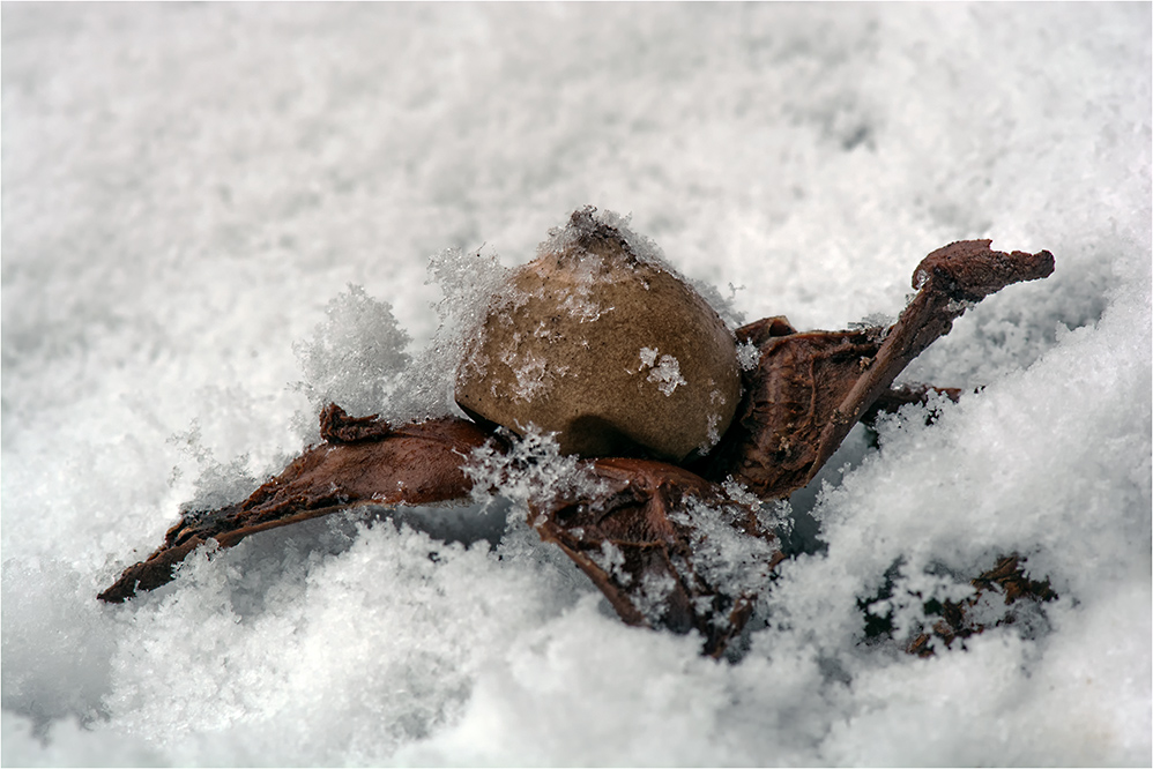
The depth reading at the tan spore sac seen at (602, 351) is 9.0cm.
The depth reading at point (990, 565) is 9.0cm.
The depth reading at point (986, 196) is 13.2cm.
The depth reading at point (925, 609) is 8.9cm.
